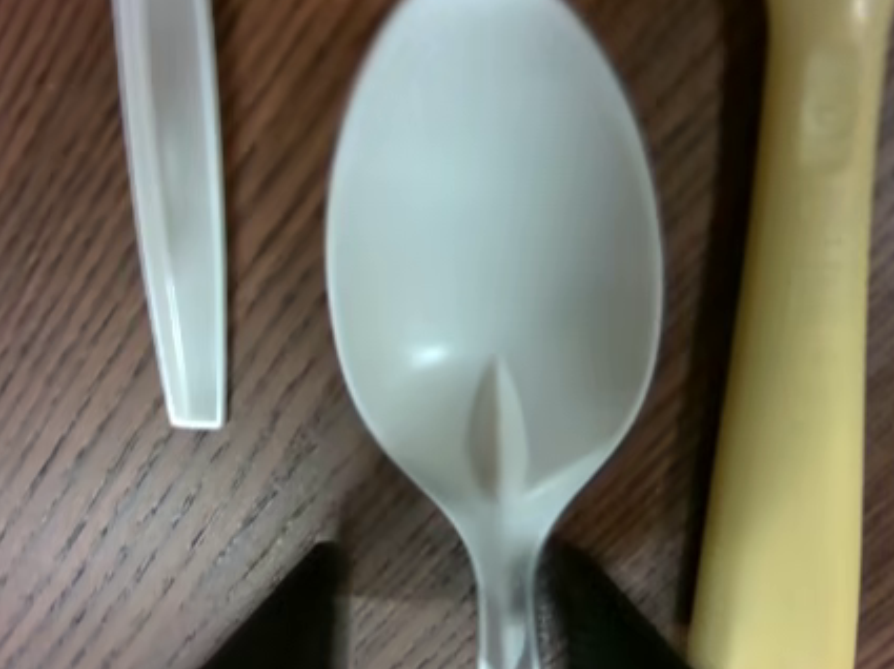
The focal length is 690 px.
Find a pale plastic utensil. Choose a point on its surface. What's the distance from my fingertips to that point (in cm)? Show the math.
Where the fingertips would meet: at (446, 576), depth: about 9.5 cm
Pale plastic utensil: at (499, 274), depth: about 8.5 cm
Ahead = object depth - fingertip depth = 8.5 - 9.5 = -1.0 cm
Right of the fingertips: about 0.7 cm
Down from the fingertips: about -4.1 cm
Total distance = sqrt(ahead^2 + right^2 + down^2) = sqrt((-1.0)^2 + 0.7^2 + (-4.1)^2) = 4.3 cm
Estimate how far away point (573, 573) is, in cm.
8.5
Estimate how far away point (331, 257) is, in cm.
8.7
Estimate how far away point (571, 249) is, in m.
0.084
